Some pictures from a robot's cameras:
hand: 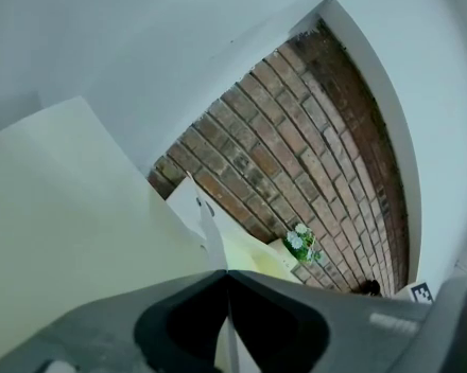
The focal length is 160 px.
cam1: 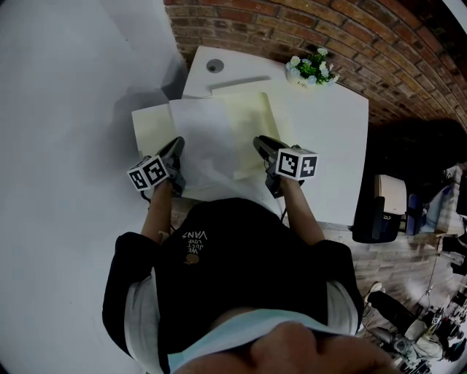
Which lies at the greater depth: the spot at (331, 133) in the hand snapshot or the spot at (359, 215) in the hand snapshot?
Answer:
The spot at (359, 215) in the hand snapshot.
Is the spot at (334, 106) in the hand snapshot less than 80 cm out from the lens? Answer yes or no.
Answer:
yes
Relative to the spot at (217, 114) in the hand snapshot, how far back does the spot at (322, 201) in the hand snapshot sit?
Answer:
Estimated 13.0 cm.
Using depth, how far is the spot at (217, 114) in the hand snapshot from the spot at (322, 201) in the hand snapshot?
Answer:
Best guess: 47.5 cm.
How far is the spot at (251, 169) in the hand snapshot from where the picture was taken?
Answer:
It's about 49.4 cm away.
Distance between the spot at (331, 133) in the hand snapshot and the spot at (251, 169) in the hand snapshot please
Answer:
roughly 30.5 cm
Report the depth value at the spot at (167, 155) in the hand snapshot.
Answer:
Depth: 44.7 cm.
